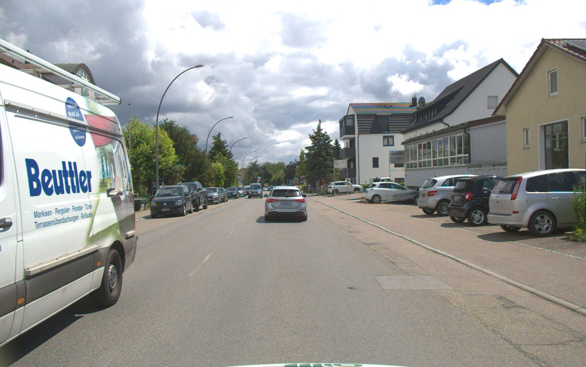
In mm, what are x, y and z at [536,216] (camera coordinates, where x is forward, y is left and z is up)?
(12083, -5857, -834)

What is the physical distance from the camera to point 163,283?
7.70 meters

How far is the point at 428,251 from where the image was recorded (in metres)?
11.2

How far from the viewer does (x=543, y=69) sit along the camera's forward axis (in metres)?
20.2

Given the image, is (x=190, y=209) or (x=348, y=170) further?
(x=348, y=170)

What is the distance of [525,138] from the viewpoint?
21825 millimetres

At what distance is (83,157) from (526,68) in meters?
19.9

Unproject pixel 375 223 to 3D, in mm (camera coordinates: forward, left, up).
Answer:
(19249, -3022, -1602)

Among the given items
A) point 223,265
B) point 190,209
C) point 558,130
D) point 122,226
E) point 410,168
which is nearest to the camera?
point 122,226

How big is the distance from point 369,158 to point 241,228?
5206 centimetres

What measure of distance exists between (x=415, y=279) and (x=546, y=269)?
233 centimetres

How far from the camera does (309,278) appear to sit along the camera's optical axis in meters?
8.07

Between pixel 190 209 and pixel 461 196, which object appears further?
pixel 190 209

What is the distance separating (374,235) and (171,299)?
9260 millimetres

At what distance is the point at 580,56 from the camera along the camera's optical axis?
56.6ft

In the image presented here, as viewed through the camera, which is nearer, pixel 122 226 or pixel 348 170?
pixel 122 226

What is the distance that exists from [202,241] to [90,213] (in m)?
8.09

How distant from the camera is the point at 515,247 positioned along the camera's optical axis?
10.8 meters

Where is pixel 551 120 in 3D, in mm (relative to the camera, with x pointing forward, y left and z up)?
(19691, -10138, 2286)

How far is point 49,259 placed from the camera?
453cm

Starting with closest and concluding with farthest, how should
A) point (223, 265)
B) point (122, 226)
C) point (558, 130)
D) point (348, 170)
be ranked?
point (122, 226) → point (223, 265) → point (558, 130) → point (348, 170)

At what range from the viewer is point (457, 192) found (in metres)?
16.6

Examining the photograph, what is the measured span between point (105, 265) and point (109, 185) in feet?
3.37
